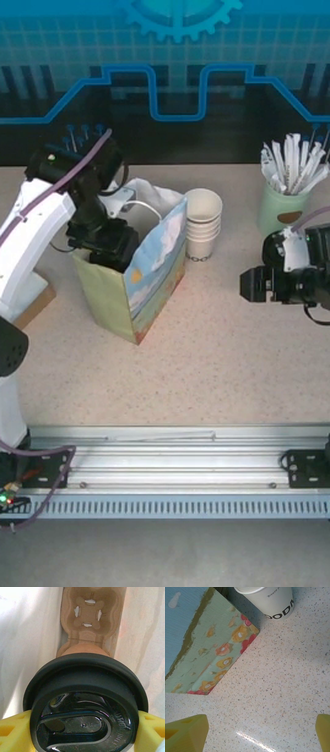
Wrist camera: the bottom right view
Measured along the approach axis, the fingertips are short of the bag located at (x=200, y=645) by 158 millimeters.
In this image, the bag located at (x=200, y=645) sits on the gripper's left.
